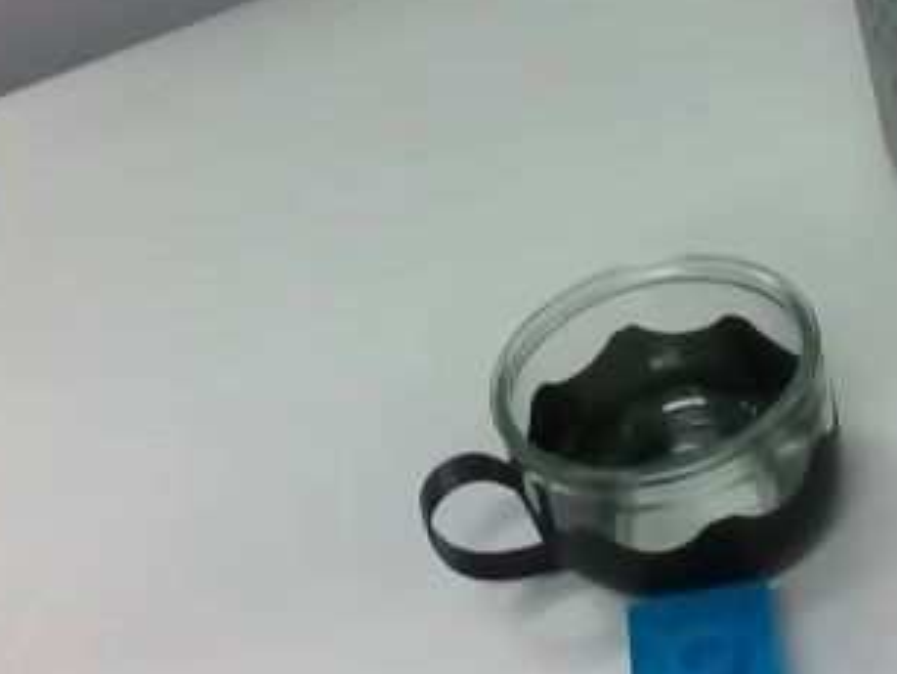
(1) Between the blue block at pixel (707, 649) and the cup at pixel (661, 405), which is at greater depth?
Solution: cup
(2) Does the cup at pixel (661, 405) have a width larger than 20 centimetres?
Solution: no
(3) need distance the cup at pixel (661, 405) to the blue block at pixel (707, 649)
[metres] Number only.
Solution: 0.075
